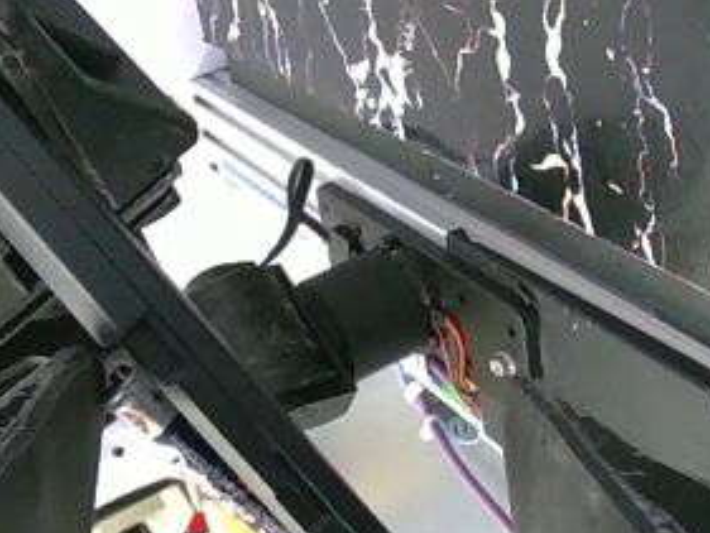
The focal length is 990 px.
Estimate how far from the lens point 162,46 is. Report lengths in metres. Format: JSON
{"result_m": 0.735}

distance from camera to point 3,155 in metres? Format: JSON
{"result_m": 0.125}

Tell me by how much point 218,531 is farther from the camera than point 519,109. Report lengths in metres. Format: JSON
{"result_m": 0.427}

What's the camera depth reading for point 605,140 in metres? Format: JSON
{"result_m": 0.381}

